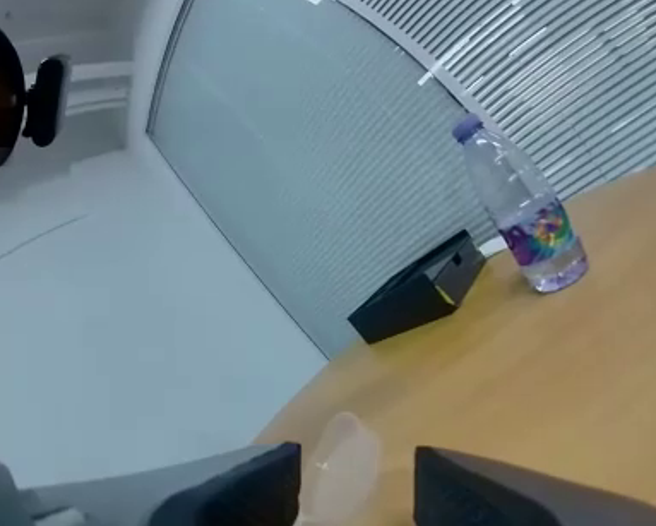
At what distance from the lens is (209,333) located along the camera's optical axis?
47.61 inches

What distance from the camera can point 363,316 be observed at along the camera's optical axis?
0.530 meters

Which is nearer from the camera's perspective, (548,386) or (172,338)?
(548,386)

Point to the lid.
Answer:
(343, 472)

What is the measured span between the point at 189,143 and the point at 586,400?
1651 millimetres

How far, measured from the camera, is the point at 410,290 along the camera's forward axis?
16.26 inches

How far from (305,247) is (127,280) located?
3.211 feet

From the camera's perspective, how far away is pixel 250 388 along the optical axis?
45.00 inches

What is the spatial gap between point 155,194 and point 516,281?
1795mm

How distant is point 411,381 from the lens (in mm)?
279

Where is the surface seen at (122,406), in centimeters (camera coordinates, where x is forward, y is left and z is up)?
(87.8, 93.6, -58.0)

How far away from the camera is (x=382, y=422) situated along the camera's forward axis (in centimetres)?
24.0

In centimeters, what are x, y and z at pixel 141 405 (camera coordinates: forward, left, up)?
(91.9, 85.8, -58.6)

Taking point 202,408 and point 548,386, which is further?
point 202,408

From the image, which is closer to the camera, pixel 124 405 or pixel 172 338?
pixel 124 405

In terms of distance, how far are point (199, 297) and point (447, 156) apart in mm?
1247

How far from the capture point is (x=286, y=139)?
953mm

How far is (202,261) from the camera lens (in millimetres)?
1346
